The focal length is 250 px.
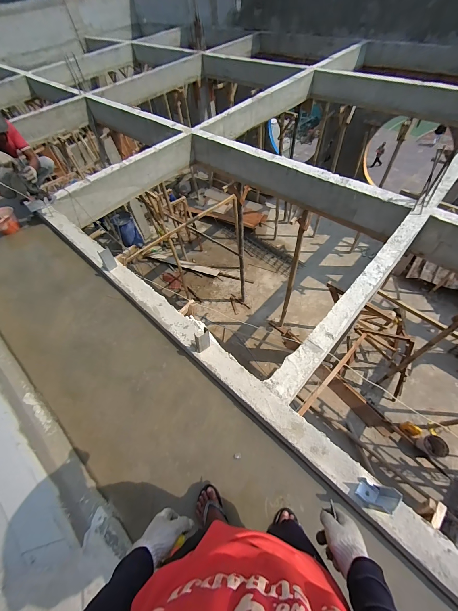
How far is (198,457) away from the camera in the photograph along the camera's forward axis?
1213mm

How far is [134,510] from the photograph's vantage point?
43.40 inches

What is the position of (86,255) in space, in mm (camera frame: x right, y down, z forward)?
(-1145, -401, 2005)

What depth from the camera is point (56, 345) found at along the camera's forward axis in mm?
1520

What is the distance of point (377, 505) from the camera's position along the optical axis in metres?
0.984

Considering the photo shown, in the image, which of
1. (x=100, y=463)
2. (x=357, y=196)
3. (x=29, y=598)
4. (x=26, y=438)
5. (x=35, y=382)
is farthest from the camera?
(x=357, y=196)

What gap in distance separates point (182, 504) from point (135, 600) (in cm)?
89.4

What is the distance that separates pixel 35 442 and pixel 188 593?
1200 mm

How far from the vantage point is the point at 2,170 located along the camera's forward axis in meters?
1.971

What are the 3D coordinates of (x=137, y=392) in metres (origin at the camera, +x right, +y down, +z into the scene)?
(-0.518, 0.493, 1.405)

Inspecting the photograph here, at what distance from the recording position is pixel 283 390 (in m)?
1.364

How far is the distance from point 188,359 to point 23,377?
3.065 ft

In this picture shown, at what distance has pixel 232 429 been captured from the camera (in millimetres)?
1257

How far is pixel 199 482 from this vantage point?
1.154 meters

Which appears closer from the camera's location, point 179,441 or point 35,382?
point 179,441

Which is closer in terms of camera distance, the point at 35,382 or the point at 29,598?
the point at 29,598

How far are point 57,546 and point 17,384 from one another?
2.844 feet

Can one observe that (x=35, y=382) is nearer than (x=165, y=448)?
No

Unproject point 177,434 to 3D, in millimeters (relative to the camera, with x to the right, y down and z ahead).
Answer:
(-267, 662, 1284)

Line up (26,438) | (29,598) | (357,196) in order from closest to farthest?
(29,598) → (26,438) → (357,196)

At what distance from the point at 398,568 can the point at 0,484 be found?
1457mm

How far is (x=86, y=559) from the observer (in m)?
0.844

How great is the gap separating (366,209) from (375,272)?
891 millimetres
